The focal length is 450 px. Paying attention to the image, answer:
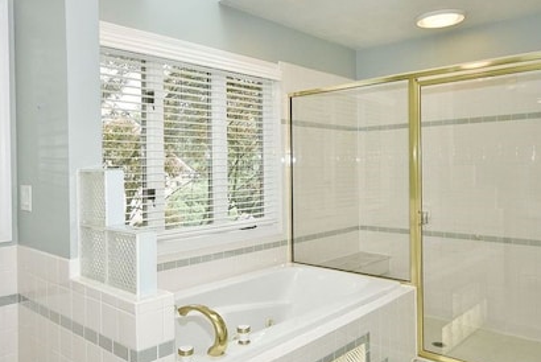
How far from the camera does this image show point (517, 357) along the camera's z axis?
2.67 metres

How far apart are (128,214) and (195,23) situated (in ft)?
4.15

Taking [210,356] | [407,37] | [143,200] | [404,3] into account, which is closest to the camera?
[210,356]

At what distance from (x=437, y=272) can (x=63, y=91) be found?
7.92 ft

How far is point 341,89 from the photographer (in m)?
3.28

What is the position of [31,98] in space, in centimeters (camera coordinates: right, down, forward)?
(-102, -35, 185)

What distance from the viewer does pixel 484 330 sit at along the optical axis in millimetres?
2834

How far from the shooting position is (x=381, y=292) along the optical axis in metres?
2.75

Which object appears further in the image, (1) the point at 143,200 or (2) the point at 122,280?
(1) the point at 143,200

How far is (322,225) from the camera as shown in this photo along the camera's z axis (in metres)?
3.44

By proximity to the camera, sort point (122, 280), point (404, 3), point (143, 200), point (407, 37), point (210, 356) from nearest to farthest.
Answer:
point (122, 280)
point (210, 356)
point (143, 200)
point (404, 3)
point (407, 37)

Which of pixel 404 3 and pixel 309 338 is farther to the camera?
pixel 404 3

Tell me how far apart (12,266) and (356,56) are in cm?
337

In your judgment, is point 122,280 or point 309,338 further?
point 309,338

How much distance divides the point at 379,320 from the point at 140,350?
1.55m

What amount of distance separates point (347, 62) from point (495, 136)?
1685 mm

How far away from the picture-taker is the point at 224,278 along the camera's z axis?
2.95 meters

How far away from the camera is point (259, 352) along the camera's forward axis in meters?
1.93

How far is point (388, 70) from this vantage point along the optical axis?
13.3 ft

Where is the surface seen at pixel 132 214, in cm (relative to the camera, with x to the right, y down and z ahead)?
(-78, 19, 251)

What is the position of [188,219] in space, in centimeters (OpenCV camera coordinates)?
(-51, 24, 278)

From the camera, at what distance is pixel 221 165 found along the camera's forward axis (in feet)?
9.86

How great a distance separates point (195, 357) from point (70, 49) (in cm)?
139
